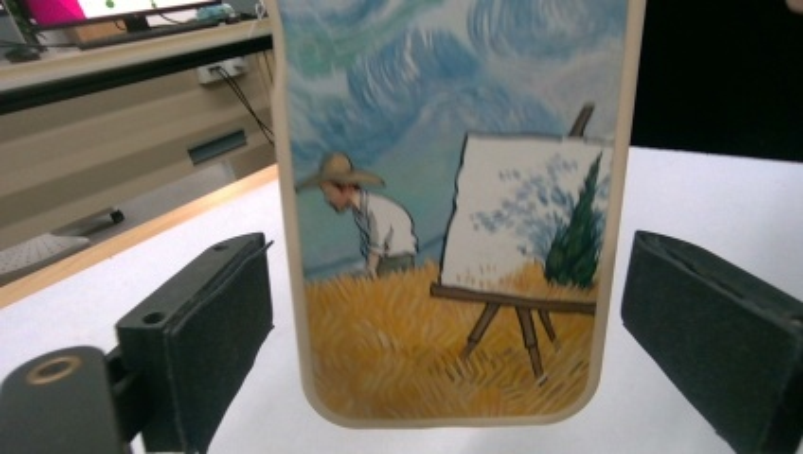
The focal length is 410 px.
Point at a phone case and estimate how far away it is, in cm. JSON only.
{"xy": [453, 101], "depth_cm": 7.4}
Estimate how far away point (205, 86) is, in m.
1.373
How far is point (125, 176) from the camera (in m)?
1.283
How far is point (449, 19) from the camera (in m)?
0.070
